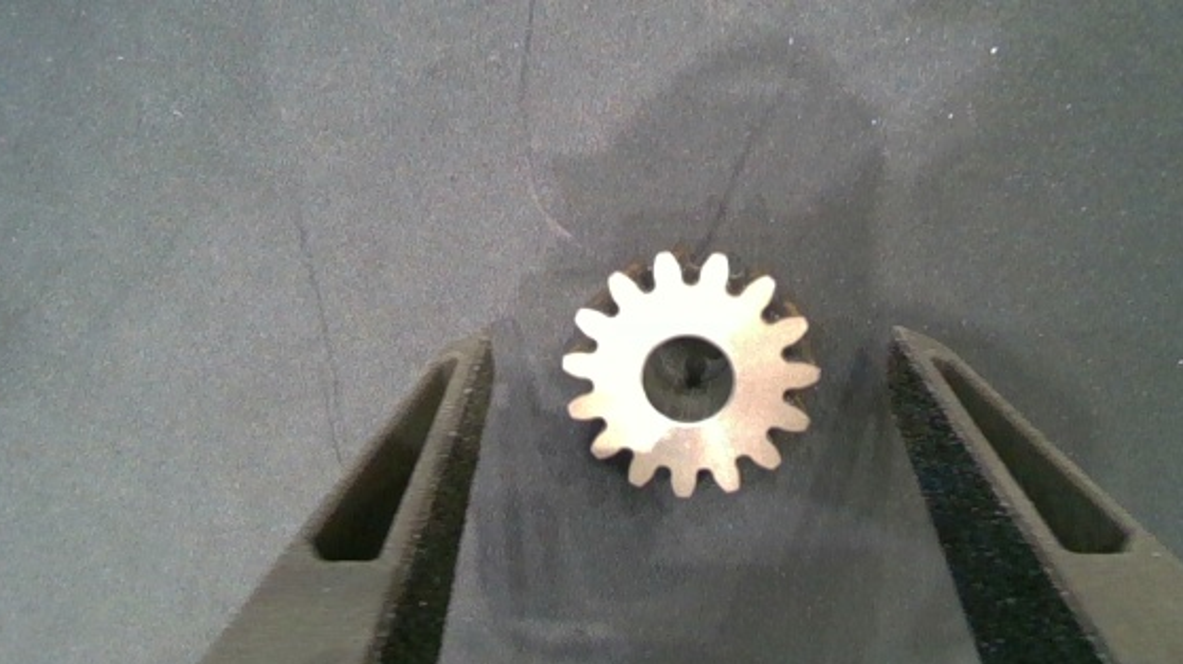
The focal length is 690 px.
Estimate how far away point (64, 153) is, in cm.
14.4
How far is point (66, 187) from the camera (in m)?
0.146
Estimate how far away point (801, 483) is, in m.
0.141
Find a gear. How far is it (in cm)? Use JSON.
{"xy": [688, 345], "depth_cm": 12.7}
